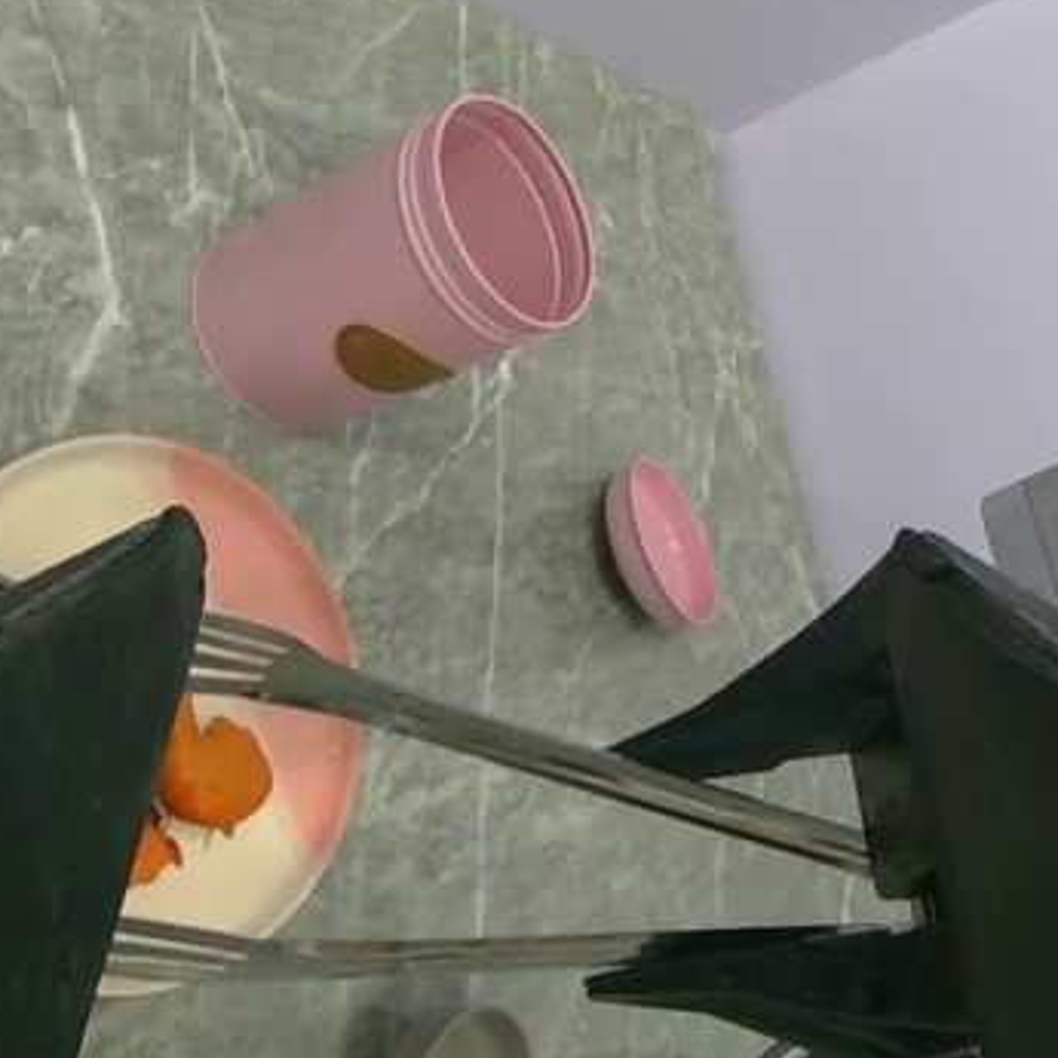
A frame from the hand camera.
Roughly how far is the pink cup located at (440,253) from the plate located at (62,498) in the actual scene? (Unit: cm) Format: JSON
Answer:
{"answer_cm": 17.4}
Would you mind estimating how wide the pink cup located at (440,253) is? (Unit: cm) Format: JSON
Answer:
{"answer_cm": 9.8}
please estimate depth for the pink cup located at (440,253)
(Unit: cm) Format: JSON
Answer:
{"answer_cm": 47.2}
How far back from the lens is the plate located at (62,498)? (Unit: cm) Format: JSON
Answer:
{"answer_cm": 46.1}
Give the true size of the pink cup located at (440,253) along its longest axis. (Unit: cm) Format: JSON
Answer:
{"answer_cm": 18.7}
